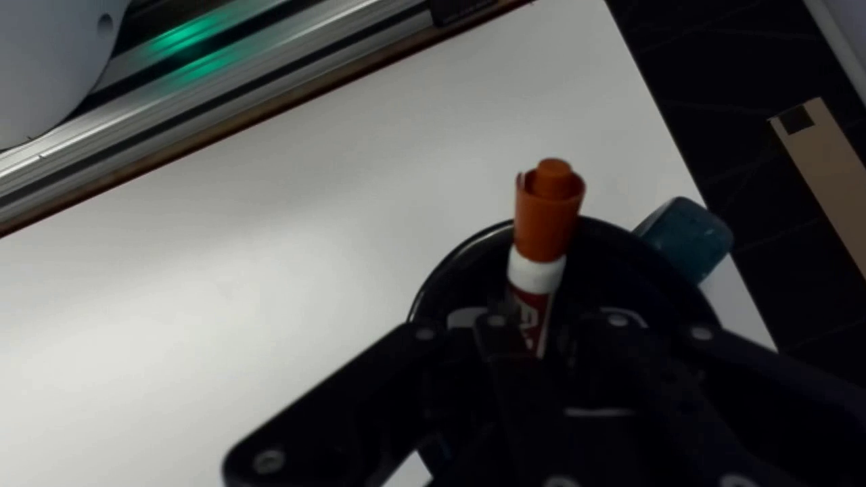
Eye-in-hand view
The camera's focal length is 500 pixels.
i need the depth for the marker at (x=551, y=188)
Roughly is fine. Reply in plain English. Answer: The depth is 133mm.
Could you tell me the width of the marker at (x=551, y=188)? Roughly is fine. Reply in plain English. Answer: Just about 17mm.
